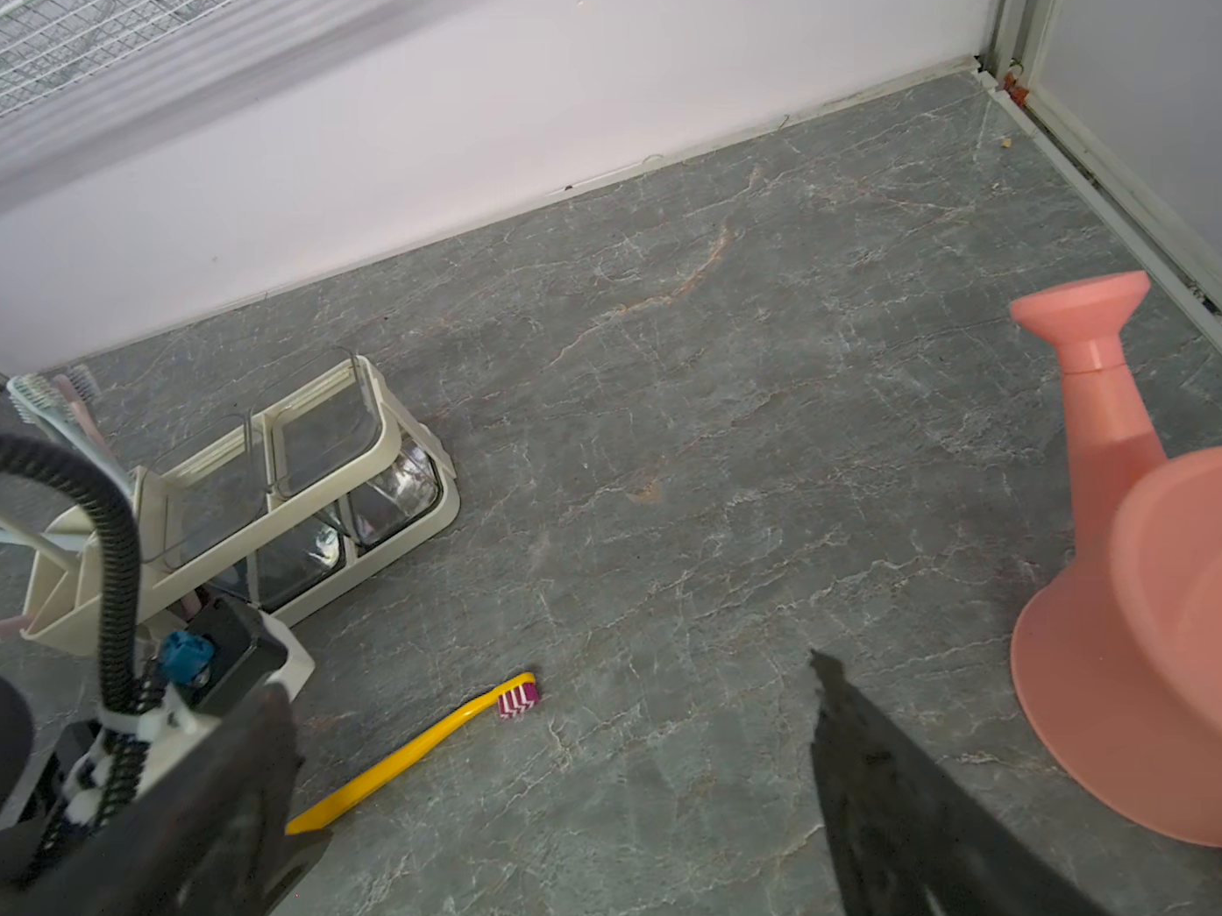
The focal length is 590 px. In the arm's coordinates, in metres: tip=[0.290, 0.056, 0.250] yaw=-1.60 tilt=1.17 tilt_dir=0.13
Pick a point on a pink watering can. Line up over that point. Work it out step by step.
Pink watering can: pixel (1161, 649)
Going straight down, the gripper lands at: (728, 834)
Offset right in the picture ≈ 0.140 m
Offset up in the picture ≈ 0.033 m
Picture right, in the arm's axes = (cos(yaw), sin(yaw)) = (cos(-1.60), sin(-1.60)) = (-0.029, -1.000)
Picture up, in the arm's axes = (-sin(yaw), cos(yaw)) = (1.000, -0.029)
Move = offset right × picture right + offset up × picture up = 0.140 × (-0.029, -1.000) + 0.033 × (1.000, -0.029) = (0.029, -0.141) m
New position = tip + move = (0.290, 0.056) + (0.029, -0.141) = (0.319, -0.085) m
Length of the move = √(0.029² + (-0.141)²) = 0.144 m
Lined up before the move (within 0.02 m)? 0.144 ≥ 0.02, so no
